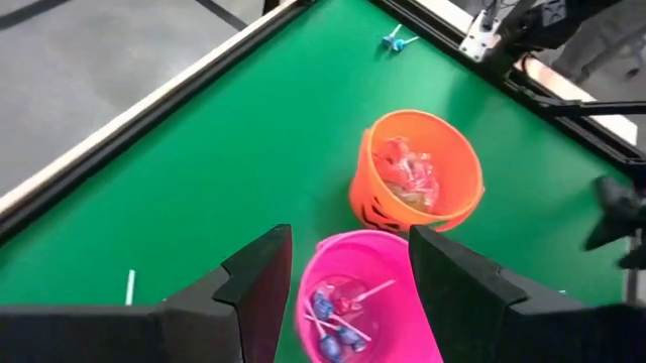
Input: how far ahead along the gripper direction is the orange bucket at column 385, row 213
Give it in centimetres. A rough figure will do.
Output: 25 cm
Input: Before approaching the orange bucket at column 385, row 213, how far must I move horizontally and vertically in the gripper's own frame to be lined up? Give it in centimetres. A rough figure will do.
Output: 6 cm to the right / 11 cm down
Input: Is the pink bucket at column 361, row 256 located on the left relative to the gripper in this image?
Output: no
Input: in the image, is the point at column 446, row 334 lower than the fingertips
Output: yes
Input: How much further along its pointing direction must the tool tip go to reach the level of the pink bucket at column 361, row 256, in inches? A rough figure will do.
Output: 8 in
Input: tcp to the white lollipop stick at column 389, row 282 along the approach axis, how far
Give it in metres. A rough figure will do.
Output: 0.22 m
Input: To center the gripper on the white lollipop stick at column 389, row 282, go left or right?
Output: right
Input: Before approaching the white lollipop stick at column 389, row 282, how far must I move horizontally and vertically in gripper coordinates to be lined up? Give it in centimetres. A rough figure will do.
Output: 6 cm to the right / 18 cm down
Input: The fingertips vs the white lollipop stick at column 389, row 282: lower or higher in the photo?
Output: higher
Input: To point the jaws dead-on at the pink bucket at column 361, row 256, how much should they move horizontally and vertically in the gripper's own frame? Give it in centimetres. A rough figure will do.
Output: 3 cm to the right / 14 cm down
